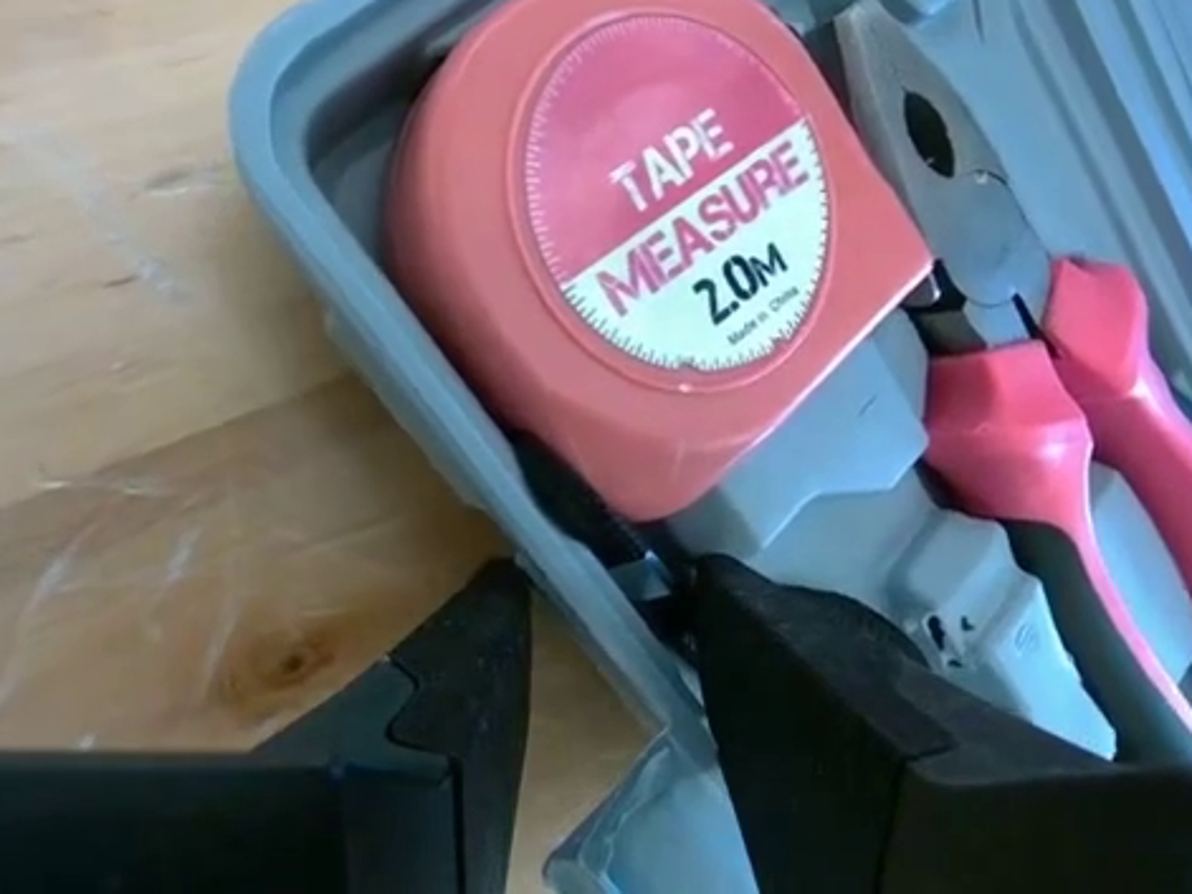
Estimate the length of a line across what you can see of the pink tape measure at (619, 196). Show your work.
Physical span ~ 5.4 cm
Opposite edges: (471, 37), (805, 397)
Span in the image = sqrt((805 - 471)**2 + (397 - 37)**2) = 491 px
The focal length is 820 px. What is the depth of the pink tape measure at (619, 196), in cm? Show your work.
Distance from the camera = focal length * physical span / span in the image = 820 * 5.4 / 491 = 9.0 cm
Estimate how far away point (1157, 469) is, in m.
0.136
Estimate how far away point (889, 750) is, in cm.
5.8
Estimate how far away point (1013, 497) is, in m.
0.119
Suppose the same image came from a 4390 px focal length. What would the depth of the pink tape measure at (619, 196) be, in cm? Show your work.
Distance from the camera = focal length * physical span / span in the image = 4390 * 5.4 / 491 = 48.3 cm
